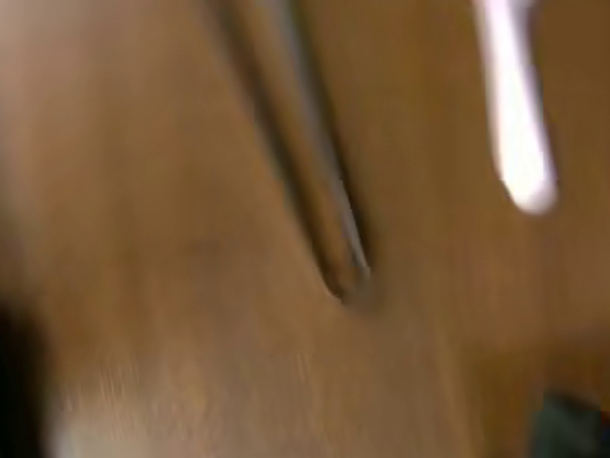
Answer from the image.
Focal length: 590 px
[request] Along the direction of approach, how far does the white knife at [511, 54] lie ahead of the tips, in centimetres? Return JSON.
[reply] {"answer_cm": 21.4}
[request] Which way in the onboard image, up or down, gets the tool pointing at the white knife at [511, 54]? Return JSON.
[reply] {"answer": "up"}
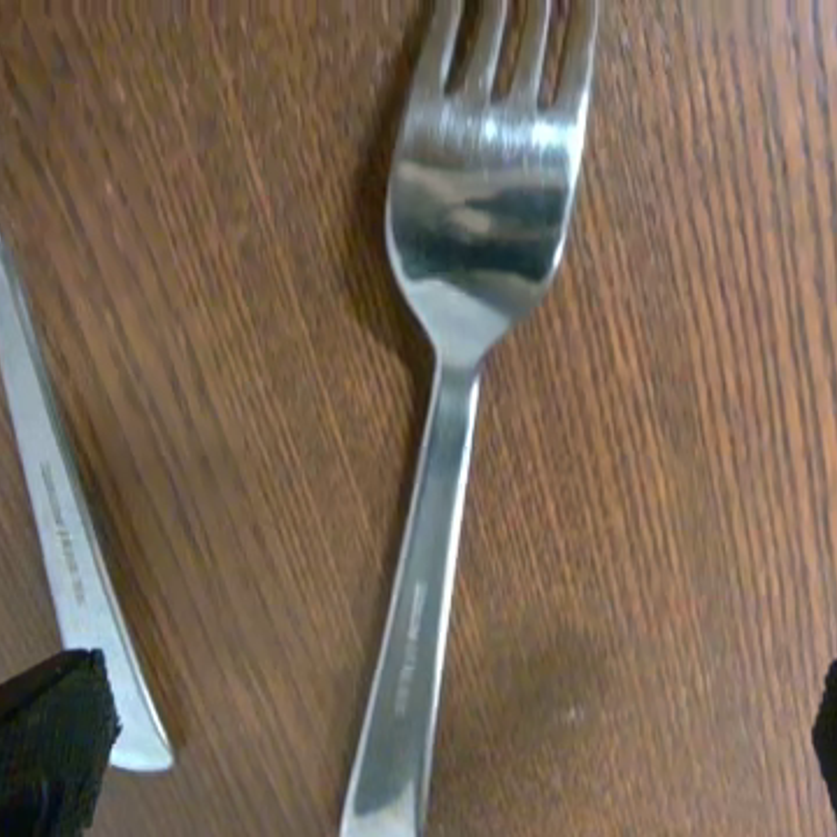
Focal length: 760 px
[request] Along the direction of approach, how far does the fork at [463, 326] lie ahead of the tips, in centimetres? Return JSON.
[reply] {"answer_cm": 4.8}
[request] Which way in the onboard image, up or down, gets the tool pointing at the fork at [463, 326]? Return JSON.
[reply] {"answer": "up"}
